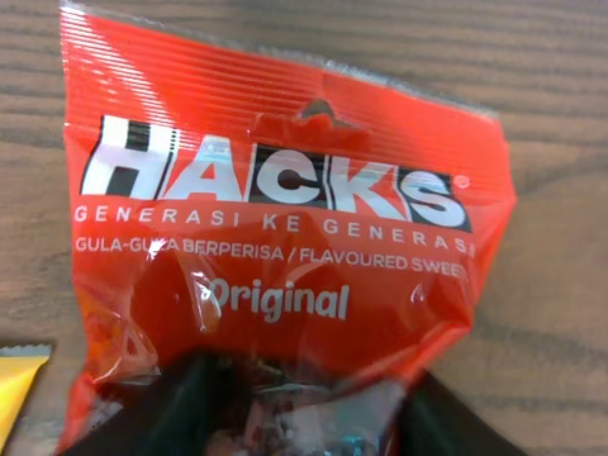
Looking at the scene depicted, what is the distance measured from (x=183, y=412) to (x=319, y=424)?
0.95 inches

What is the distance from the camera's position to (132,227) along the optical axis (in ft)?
0.250

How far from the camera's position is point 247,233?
0.250ft

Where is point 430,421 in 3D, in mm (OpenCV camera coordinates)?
(20, 31, 67)

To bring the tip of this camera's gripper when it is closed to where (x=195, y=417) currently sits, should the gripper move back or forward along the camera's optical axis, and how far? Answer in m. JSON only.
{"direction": "back", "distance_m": 0.018}

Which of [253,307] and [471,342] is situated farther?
[471,342]

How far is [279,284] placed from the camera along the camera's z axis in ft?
0.246

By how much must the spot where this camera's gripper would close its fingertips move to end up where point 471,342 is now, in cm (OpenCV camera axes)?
(5.6, 0.2, 3.5)

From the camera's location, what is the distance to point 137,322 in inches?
2.98

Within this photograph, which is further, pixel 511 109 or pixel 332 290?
pixel 511 109

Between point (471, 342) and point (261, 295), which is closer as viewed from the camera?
point (261, 295)

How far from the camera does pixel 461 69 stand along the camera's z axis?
149 millimetres

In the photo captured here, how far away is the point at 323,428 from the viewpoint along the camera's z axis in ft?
0.234

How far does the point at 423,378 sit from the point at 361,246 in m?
0.028

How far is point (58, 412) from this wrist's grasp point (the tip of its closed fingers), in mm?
67

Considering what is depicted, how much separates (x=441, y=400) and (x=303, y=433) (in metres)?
0.024

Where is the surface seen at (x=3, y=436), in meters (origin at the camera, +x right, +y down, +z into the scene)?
(-0.076, 0.053, 0.101)

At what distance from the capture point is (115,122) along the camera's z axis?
8.6 cm

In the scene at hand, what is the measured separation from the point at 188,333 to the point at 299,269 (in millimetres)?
24

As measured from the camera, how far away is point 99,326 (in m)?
0.077

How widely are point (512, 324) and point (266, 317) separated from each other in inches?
3.75

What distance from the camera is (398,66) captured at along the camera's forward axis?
0.478 feet

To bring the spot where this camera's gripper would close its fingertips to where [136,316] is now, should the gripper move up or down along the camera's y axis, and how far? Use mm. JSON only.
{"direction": "up", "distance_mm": 17}

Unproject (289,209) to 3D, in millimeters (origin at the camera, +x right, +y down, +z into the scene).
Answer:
(-3, -3, 79)
